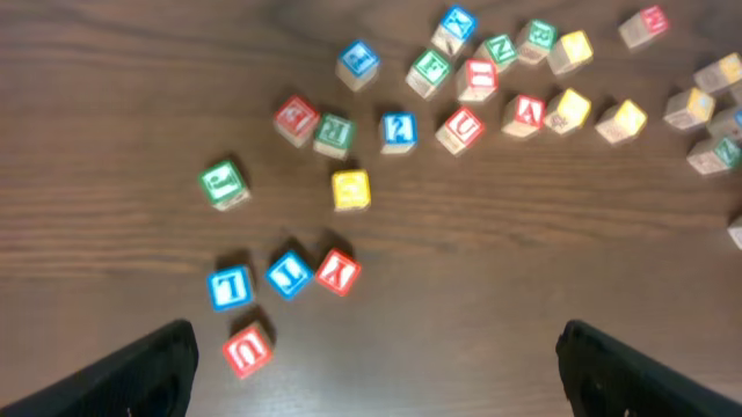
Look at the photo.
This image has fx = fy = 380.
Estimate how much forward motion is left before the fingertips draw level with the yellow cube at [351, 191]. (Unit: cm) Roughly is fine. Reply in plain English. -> Looking down the gripper's axis, the fingertips are behind the yellow cube at [351, 191] by 24 centimeters.
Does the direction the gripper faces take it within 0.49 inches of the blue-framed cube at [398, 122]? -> no
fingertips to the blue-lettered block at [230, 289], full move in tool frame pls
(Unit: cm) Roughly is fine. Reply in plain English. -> The fingertips will meet the blue-lettered block at [230, 289] after a gripper-frame move of 12 centimeters left, 12 centimeters down and 18 centimeters forward.
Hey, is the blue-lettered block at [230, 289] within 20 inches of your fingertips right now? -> yes
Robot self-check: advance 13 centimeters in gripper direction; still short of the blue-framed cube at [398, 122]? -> yes
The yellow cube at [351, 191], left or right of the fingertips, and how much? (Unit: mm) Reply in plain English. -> The sideways correction needed to align the end effector with the yellow cube at [351, 191] is 19 millimeters left.
